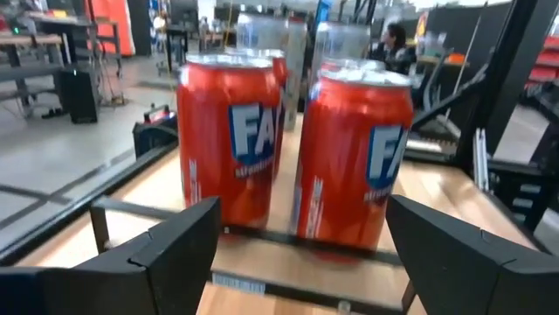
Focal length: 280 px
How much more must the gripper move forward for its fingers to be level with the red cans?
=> Roughly 5.0 centimeters.
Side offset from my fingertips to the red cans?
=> Right: 2.8 centimeters.
